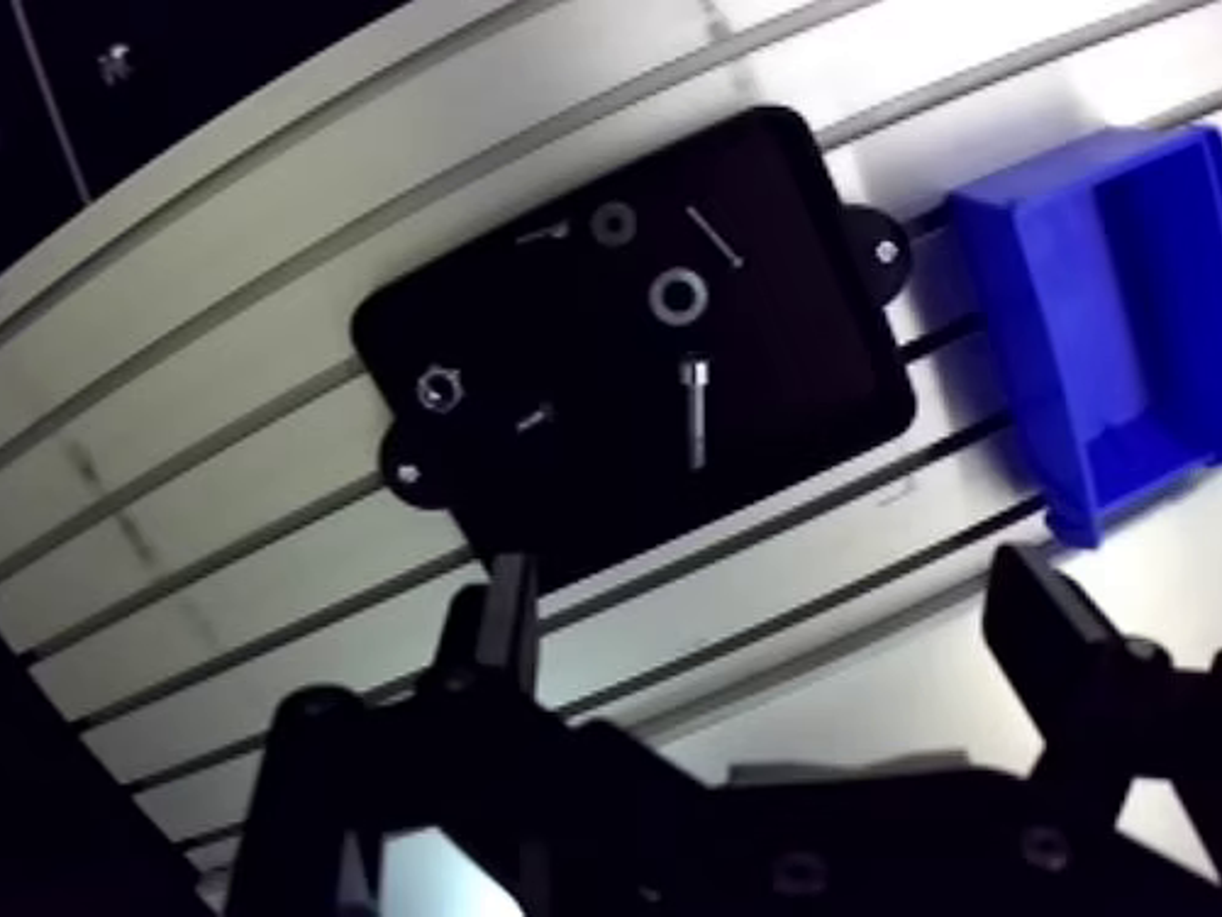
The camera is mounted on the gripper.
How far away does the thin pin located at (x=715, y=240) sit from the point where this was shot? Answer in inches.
About 14 inches.
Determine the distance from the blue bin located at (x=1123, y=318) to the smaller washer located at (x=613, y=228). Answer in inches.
About 9 inches.
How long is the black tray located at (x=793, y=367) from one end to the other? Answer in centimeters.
About 23 centimeters.
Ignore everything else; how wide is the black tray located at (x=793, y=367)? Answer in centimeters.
About 15 centimeters.
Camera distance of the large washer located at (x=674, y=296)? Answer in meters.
About 0.38 meters.
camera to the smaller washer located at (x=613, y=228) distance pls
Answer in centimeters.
About 36 centimeters.
